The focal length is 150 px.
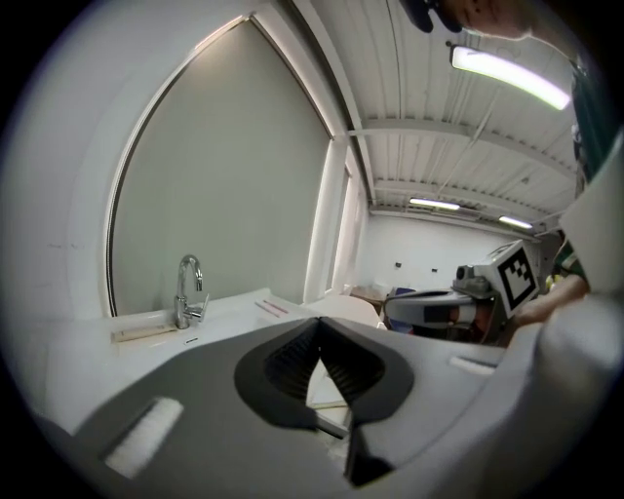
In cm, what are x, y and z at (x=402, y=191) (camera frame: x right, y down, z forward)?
(190.1, -125.6, 280.4)

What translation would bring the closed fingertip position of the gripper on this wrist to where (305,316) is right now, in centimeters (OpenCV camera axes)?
(-5.4, 27.5, 56.4)

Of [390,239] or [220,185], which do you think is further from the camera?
[390,239]

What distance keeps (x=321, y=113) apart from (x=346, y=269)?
89.94 inches

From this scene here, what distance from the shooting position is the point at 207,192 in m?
0.55

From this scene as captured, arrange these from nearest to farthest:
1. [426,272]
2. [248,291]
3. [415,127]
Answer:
[248,291] < [415,127] < [426,272]

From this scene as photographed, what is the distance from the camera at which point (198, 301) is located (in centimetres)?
56.1

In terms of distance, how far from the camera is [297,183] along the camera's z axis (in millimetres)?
1182

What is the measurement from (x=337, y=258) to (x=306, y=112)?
2.12 metres

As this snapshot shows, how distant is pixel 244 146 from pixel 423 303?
95.3 centimetres

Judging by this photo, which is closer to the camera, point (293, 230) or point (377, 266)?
point (293, 230)

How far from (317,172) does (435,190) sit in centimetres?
266.9

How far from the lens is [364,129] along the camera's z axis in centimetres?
147.3

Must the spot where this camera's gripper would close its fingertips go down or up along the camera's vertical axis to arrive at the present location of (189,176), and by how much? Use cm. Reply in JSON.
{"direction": "up", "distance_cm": 35.1}

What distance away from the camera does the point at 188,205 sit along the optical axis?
19.00 inches

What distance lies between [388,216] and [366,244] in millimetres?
980

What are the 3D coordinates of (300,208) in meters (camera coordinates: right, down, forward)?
(-0.129, -0.370, 1.292)

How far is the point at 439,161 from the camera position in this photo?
1761 mm

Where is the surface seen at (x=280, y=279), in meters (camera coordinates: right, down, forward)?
(-0.285, 0.250, 1.168)

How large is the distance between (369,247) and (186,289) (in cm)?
393.7

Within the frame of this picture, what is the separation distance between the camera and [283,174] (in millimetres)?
993

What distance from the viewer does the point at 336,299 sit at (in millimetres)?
1731

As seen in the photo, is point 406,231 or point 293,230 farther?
point 406,231

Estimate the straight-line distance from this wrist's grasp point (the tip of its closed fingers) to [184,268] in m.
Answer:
0.44

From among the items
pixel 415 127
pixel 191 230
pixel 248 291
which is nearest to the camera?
pixel 191 230

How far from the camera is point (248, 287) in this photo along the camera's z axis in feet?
2.82

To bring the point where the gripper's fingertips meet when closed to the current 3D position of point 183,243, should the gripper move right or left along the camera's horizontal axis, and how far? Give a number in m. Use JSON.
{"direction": "left", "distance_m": 0.553}
